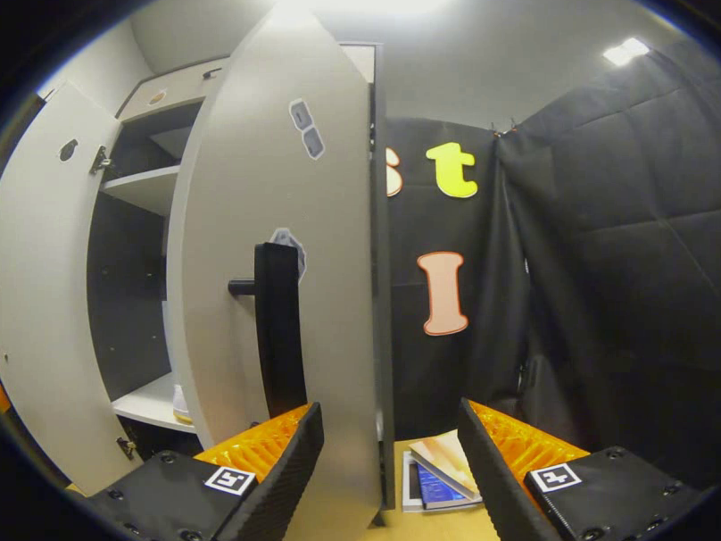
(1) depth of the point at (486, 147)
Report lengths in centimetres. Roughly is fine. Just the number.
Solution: 109
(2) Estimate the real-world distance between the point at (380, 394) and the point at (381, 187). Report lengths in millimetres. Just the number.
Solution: 308
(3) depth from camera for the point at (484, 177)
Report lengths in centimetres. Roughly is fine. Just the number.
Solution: 107
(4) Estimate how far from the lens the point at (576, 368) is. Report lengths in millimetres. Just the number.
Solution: 671
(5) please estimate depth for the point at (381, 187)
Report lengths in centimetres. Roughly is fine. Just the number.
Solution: 36
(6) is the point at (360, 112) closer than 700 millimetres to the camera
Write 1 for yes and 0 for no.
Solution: 1
